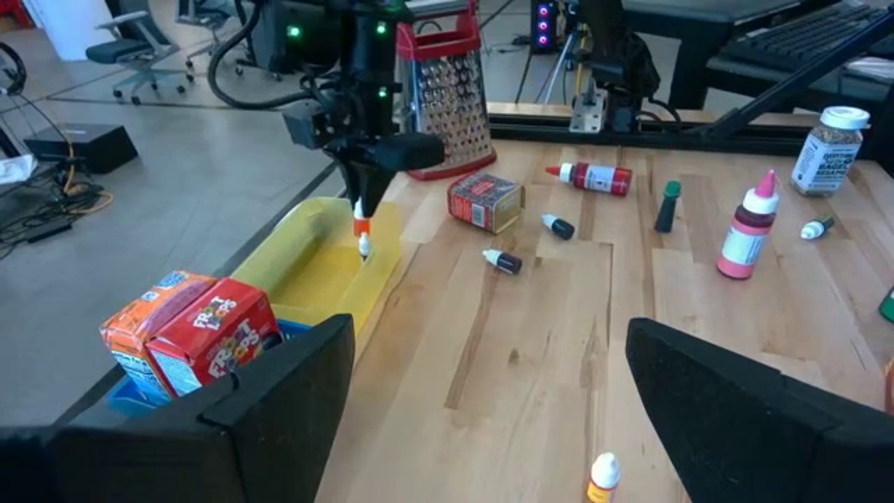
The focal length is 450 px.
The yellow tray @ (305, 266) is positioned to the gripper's left.
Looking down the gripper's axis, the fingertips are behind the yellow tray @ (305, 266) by 36 cm.
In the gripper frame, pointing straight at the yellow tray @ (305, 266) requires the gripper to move down.
